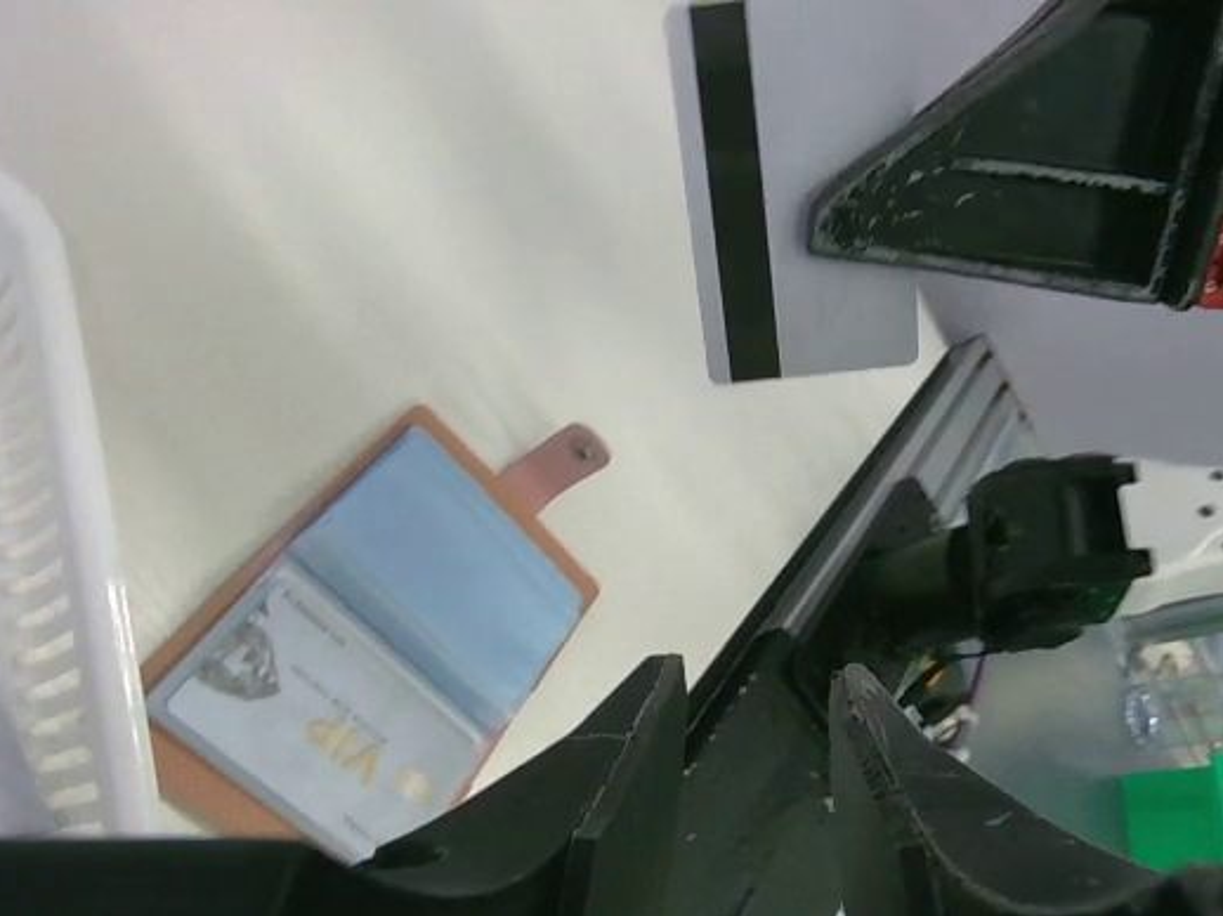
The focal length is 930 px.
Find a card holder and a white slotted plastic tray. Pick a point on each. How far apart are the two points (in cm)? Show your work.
Card holder: at (334, 702), depth ≈ 29.0 cm
White slotted plastic tray: at (50, 572), depth ≈ 24.8 cm
Difference across the image ≈ 7.2 cm
Depth difference = 29.0 - 24.8 = 4.2 cm
Straight-line distance = sqrt(difference across the image^2 + depth difference^2) = sqrt(7.2^2 + 4.2^2) = 8.3 cm
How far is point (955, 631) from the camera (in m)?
0.493
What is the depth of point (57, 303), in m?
0.235
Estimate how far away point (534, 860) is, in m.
0.071
